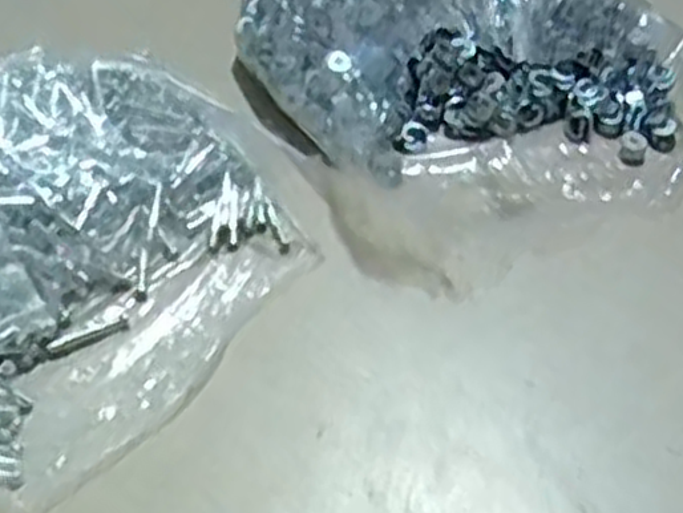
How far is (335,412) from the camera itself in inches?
15.85

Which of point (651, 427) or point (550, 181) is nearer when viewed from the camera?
point (651, 427)

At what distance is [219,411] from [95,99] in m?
0.167

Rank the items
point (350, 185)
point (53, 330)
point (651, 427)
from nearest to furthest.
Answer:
point (651, 427) → point (53, 330) → point (350, 185)

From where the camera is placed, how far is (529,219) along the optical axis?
1.531ft

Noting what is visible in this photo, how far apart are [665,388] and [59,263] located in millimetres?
267

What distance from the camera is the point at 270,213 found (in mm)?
472

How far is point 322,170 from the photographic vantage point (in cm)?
49.1

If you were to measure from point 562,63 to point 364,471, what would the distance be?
25.9cm

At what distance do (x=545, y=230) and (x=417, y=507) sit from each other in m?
0.153

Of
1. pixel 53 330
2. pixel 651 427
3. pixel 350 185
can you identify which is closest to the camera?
pixel 651 427

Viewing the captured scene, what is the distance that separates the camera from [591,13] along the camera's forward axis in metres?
0.523

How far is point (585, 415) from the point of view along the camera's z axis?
1.290 feet

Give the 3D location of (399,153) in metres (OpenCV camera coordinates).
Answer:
(0.031, -0.054, 0.506)

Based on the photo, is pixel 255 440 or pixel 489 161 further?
pixel 489 161

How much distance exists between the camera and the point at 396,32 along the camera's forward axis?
0.525 meters

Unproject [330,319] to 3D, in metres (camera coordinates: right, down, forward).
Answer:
(-0.004, 0.028, 0.433)

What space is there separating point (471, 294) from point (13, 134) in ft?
0.703

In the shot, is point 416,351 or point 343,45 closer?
point 416,351

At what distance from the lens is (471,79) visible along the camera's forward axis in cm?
52.3

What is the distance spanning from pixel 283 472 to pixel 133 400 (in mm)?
69

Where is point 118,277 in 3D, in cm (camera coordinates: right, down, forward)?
(-9.8, 0.9, 44.8)

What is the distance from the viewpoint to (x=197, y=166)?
47.4cm
